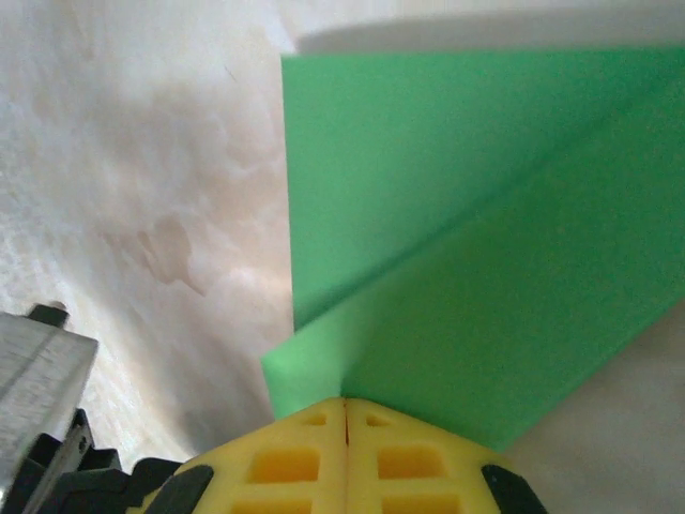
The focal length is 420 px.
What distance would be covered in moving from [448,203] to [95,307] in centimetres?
22.3

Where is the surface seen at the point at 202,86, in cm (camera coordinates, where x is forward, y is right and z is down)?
(11.3, -3.8, -4.7)

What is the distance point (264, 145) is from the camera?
0.104m

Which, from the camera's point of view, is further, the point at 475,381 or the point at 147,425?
the point at 147,425

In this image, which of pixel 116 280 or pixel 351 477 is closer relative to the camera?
pixel 351 477

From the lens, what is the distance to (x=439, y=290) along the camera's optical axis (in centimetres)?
7.3

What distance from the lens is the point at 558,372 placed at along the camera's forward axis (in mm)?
67

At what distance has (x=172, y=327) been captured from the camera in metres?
0.170

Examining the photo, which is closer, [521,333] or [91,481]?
[521,333]

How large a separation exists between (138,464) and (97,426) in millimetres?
212

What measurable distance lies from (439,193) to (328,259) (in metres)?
0.034

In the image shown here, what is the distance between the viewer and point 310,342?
9.5 centimetres

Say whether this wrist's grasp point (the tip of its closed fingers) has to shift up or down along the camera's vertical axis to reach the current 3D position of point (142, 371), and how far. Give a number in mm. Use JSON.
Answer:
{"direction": "down", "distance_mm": 19}

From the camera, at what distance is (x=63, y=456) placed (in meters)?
0.142

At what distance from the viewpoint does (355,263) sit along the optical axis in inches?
3.61

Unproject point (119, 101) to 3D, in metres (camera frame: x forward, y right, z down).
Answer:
(0.146, -0.078, -0.056)

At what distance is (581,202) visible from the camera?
0.060 m

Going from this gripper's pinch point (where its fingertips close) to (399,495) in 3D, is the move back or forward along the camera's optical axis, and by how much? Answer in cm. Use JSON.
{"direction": "back", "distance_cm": 3.5}

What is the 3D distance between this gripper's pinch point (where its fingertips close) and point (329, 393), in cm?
0.7

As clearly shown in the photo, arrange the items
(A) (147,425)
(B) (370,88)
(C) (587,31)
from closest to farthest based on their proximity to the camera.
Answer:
(C) (587,31), (B) (370,88), (A) (147,425)

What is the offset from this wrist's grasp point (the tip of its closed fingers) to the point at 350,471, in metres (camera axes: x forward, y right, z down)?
(-0.031, 0.001, -0.004)

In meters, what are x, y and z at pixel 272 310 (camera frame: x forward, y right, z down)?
(0.121, -0.020, 0.014)

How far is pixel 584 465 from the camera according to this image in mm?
73

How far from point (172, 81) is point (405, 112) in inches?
3.16

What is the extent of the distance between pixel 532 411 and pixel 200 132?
10.7 centimetres

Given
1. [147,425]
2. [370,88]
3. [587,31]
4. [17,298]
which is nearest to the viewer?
[587,31]
